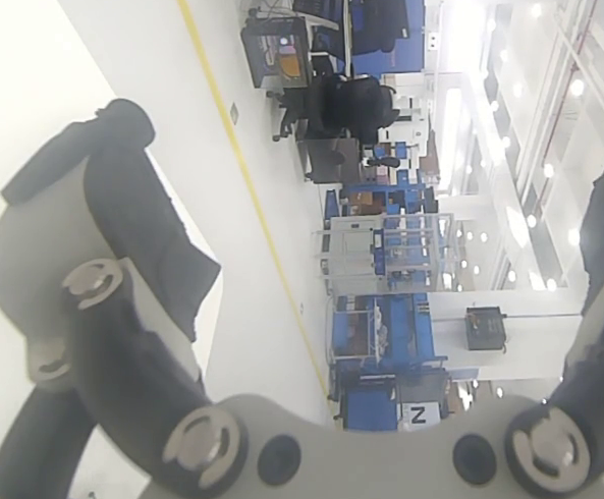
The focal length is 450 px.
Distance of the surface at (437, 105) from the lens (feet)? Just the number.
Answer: 18.4
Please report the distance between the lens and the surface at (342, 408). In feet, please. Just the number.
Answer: 20.3
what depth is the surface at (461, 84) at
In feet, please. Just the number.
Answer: 17.7
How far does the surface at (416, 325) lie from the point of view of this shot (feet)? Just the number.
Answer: 20.7
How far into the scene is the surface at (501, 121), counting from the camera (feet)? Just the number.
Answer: 19.3
